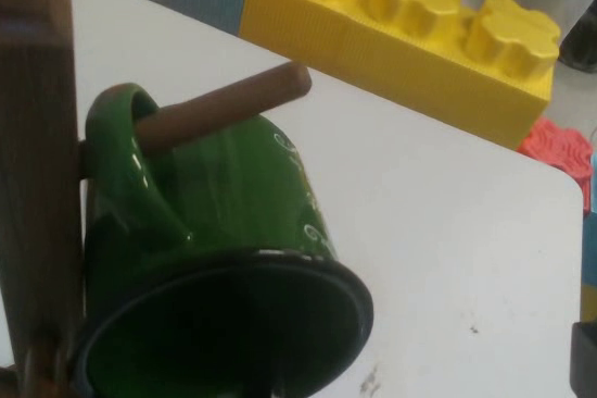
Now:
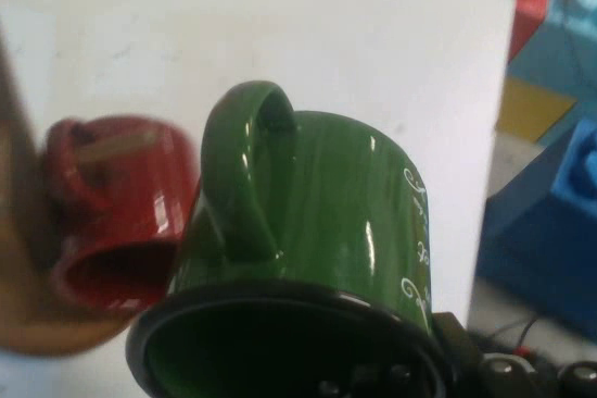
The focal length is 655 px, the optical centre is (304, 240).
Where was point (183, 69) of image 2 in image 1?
hidden
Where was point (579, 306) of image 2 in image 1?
out of view
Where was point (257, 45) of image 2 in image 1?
hidden
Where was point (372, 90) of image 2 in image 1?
[442, 280]
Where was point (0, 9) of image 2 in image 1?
hidden
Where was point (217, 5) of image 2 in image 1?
hidden
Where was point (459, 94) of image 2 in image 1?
[537, 288]
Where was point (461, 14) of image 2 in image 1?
[530, 205]
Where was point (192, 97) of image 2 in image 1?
hidden
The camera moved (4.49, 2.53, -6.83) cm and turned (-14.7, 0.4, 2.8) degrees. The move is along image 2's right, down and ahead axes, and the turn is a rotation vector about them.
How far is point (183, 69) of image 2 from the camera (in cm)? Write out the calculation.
Match in image 1: hidden, so can't triangulate
Depth ≈ 55.1 cm
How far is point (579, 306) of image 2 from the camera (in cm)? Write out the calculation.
Match in image 1: out of view, so can't triangulate
Depth ≈ 108.5 cm
